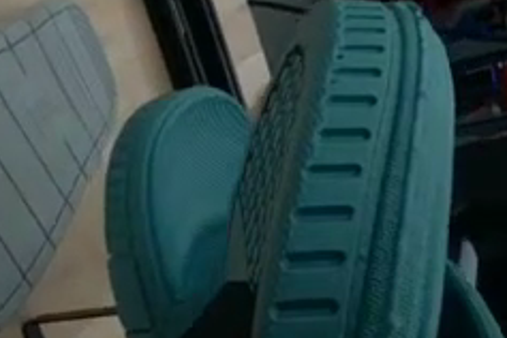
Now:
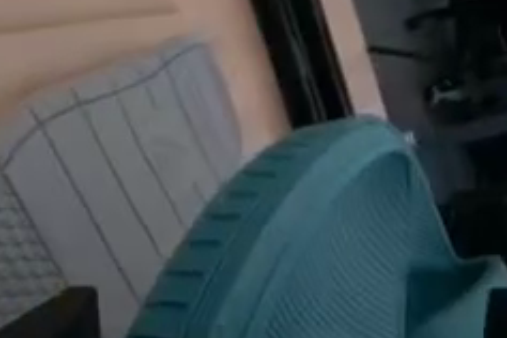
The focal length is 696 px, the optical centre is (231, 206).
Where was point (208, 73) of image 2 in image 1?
[80, 35]
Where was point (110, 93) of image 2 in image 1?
out of view
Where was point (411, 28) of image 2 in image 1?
out of view
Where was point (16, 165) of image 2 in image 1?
out of view
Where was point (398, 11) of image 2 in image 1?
out of view
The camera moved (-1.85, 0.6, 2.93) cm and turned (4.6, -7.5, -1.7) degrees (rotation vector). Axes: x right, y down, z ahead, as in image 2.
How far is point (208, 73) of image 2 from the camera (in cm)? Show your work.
Match in image 1: (80, 35)
Lens distortion: small
With the camera's turn undone = (80, 35) rotated by (-4.6, 7.5, 1.7) degrees = (179, 93)
Shift in x = 179 − 208 = -29 px
Pixels from centre = 179 − 231 = -52 px
Depth = (focal length × move right − pixels from centre × move ahead) ÷ shift = (696 × (-1.85) − (-52) × 2.93) ÷ (-29) = (-1287.6 − (-152.36)) ÷ (-29) = -1135.24 ÷ (-29) = 39.1 cm
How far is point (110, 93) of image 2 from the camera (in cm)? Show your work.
Match in image 1: out of view, so can't triangulate
Depth by eye ≈ 28.9 cm
